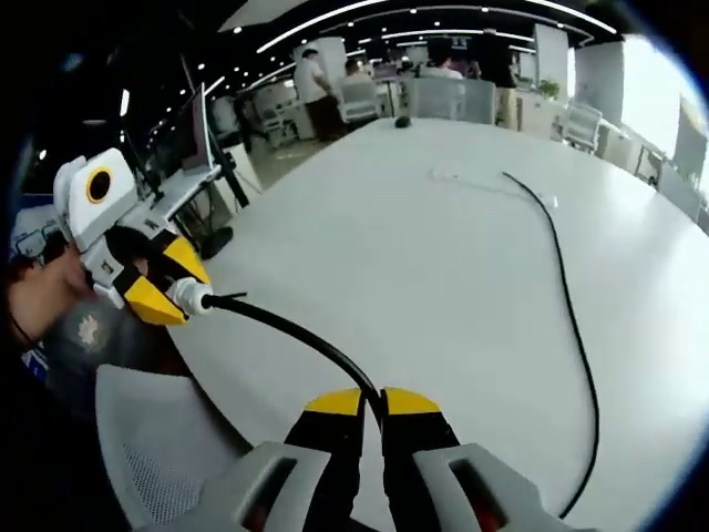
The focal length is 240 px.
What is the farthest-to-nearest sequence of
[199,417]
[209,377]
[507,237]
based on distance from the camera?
[507,237] → [209,377] → [199,417]

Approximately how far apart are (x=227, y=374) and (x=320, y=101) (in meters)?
3.719

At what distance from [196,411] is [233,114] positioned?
19.772ft

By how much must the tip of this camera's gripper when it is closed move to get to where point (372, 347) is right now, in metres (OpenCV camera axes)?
(0.006, 0.021, 0.133)

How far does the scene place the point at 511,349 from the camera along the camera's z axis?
21.6 centimetres

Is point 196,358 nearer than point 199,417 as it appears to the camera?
No

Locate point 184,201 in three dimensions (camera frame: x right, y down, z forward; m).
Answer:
(-0.431, -0.177, 0.421)

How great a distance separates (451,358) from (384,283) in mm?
134

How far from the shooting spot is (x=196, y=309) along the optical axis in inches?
4.19

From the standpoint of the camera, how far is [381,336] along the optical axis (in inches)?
10.44

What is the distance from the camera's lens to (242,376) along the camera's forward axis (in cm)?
26.0

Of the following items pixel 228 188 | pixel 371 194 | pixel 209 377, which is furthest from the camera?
pixel 228 188

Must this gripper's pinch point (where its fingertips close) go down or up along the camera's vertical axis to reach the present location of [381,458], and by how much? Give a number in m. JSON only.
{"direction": "down", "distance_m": 0.115}

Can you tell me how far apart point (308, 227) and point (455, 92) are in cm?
103.2

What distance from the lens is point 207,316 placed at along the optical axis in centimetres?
34.3

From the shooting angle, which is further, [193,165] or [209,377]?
[193,165]

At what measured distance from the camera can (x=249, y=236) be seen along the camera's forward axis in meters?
0.475

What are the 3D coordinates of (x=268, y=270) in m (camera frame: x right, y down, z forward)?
(-0.166, -0.007, 0.383)

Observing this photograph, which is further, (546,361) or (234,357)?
(234,357)

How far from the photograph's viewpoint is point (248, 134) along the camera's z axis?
166.99 inches

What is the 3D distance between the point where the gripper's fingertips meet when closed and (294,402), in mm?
157

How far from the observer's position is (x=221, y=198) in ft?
5.587

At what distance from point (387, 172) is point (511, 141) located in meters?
0.503

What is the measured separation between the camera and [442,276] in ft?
0.993

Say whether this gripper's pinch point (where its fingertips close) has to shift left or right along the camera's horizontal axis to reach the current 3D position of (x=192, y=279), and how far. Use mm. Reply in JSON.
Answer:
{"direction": "left", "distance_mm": 110}

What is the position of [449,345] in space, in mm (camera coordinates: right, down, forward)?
(94, 78, 240)

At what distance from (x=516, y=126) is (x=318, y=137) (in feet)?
9.827
